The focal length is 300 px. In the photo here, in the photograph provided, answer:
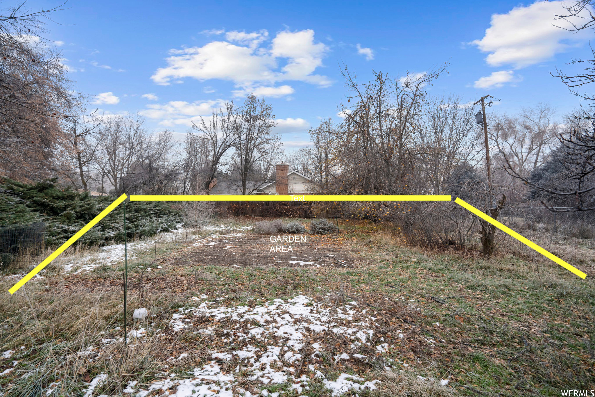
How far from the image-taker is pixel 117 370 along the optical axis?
3217 mm

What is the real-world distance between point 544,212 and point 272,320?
39.4 feet

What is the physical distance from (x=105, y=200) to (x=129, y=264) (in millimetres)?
6991

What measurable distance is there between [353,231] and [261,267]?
7581 millimetres

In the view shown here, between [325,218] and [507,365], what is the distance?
14.6 metres

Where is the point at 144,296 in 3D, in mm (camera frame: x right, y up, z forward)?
(-2628, -1680, 5082)

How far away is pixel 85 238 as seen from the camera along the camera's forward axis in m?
9.46

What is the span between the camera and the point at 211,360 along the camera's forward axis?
3.48 m

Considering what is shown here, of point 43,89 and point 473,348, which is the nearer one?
point 473,348

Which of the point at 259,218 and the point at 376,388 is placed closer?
the point at 376,388

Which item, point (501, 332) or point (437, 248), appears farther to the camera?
point (437, 248)

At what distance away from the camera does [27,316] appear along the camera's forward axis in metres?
4.08

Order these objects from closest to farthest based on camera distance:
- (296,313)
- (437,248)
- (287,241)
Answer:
(296,313)
(437,248)
(287,241)

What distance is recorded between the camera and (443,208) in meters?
8.64

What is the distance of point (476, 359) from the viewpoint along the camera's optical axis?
3.50 metres

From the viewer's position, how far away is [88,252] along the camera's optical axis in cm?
901

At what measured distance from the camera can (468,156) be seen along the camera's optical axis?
1947 centimetres

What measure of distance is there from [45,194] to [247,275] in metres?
8.29

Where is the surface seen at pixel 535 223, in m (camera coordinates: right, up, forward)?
(6.01, -0.63, 7.47)

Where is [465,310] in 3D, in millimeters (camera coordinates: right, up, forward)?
(2786, -1849, 4895)

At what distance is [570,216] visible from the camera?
13.1 metres

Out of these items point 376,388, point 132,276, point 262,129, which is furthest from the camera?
point 262,129

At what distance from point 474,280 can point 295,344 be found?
4.55 m
